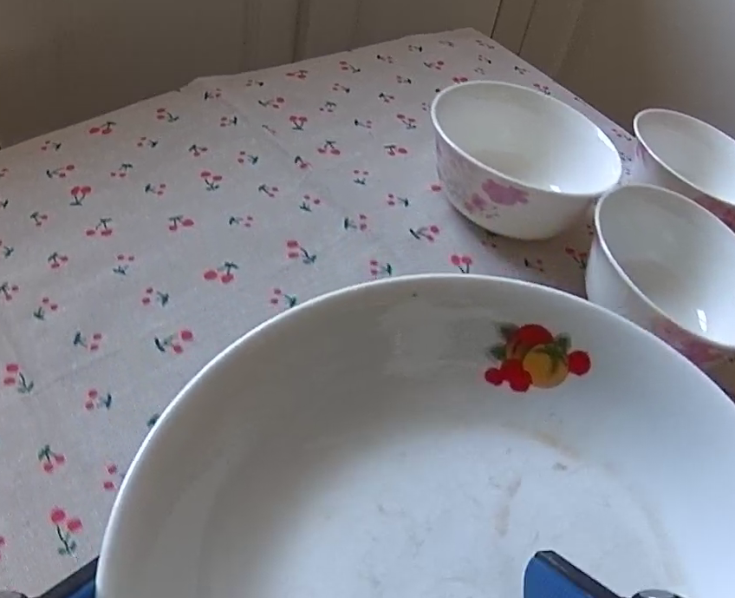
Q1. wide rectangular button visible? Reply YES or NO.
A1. NO

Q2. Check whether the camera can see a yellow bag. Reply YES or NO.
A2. NO

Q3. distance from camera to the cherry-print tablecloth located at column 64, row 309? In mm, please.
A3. 279 millimetres

